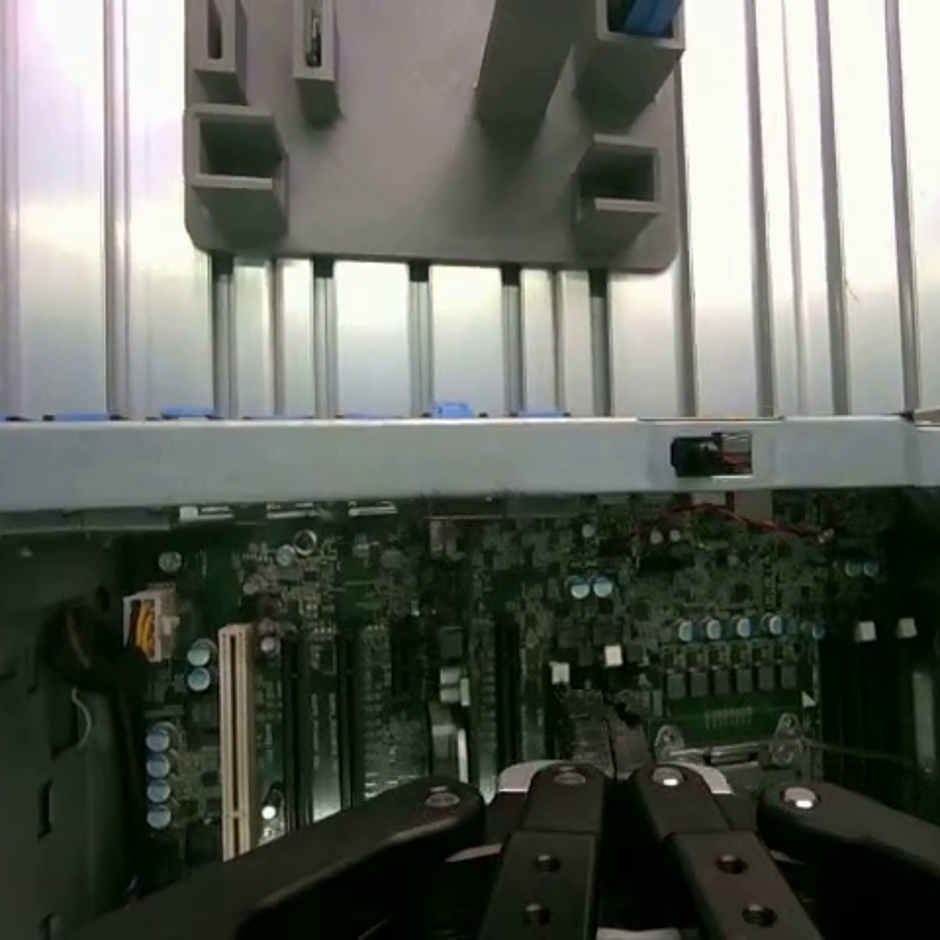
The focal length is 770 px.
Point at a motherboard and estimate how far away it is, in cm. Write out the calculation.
Position in the image: (341, 655)
Endpoints: (143, 704), (885, 594)
Size in the image = sqrt((885 - 143)^2 + (704 - 594)^2) = 750 px
Actual size: about 30.9 cm
Distance = focal length * actual size / size in the image = 770 * 30.9 / 750 = 31.7 cm
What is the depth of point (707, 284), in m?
0.36
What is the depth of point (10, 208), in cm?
29.7
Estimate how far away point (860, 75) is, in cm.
38.6
